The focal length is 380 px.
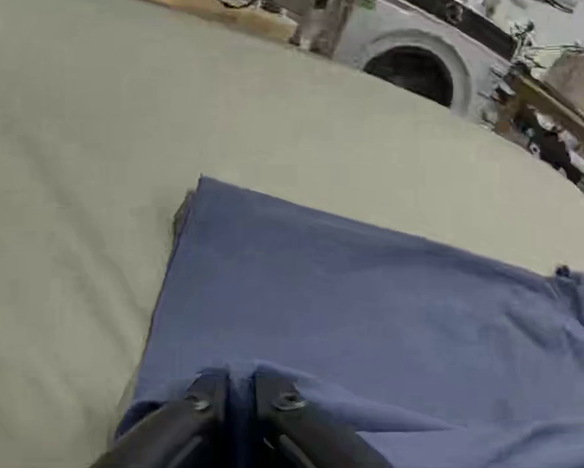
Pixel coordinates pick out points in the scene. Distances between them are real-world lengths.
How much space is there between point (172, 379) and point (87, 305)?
6.1 centimetres

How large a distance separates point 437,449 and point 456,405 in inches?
1.91

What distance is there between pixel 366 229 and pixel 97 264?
0.650ft

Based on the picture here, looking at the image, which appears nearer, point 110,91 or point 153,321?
point 153,321

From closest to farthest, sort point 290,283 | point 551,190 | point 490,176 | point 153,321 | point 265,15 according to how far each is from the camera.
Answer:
point 153,321, point 290,283, point 490,176, point 551,190, point 265,15

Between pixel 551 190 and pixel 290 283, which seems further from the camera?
pixel 551 190

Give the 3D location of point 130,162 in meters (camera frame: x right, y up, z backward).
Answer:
(-0.125, 0.056, -0.272)

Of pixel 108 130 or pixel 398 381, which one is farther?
pixel 108 130

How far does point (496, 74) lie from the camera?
112.7 cm

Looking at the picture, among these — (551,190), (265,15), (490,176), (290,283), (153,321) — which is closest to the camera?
(153,321)

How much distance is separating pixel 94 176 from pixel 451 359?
0.281 meters

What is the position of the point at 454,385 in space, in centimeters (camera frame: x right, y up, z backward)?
(10.8, -9.8, -22.4)

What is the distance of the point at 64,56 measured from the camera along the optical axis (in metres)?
0.354

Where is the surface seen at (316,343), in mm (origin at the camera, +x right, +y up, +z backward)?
(15, -62, -210)

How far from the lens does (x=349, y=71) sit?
31.69 inches

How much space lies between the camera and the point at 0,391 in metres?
0.127

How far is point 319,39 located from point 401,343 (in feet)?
3.696

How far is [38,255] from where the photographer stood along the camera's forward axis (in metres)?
0.182

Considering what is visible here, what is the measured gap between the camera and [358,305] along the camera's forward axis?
0.242 metres

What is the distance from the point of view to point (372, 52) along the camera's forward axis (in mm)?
1110

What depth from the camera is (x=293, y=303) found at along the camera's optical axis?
0.756 feet

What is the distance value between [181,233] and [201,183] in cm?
4.9

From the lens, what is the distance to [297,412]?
8.6cm
